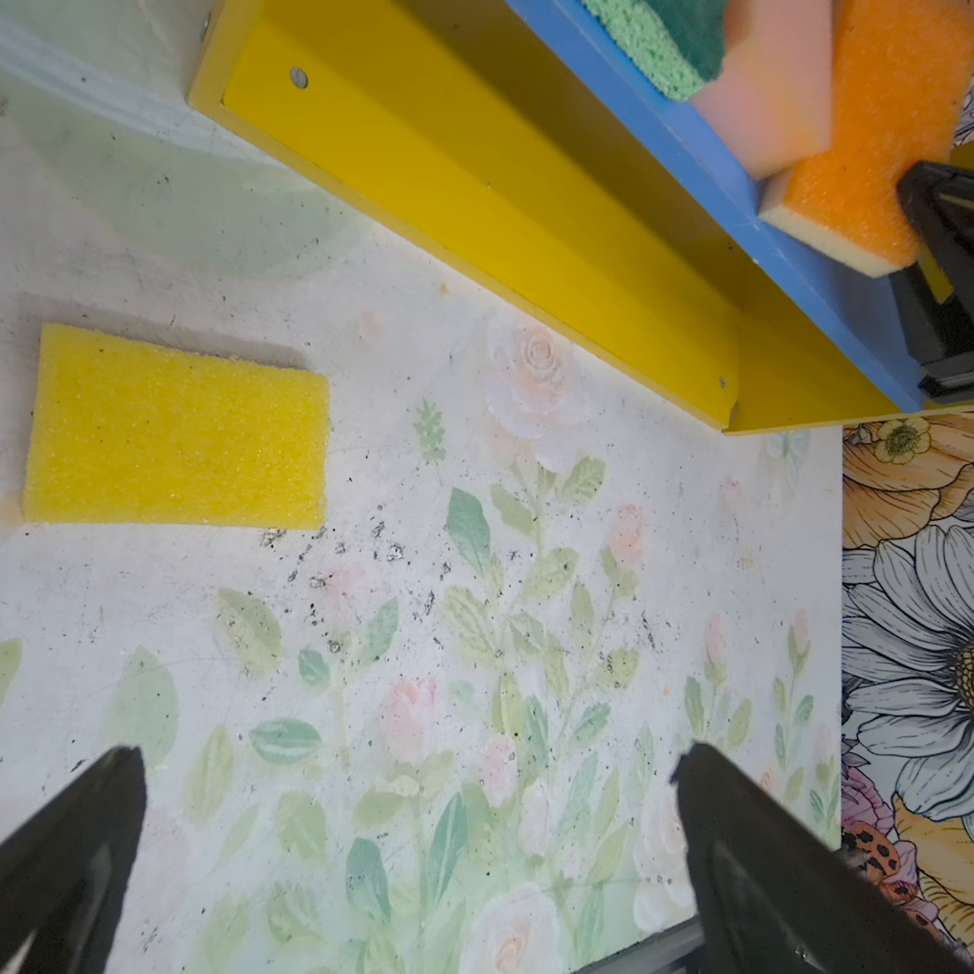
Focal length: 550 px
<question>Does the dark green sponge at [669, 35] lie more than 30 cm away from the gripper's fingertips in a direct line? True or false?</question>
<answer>False</answer>
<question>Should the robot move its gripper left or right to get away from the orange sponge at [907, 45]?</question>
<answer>left</answer>
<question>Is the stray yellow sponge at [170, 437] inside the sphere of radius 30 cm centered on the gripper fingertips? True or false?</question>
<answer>True</answer>
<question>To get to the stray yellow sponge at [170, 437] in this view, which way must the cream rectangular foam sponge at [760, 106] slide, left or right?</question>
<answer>left</answer>
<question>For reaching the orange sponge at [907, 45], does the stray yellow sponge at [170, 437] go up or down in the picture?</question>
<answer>up</answer>
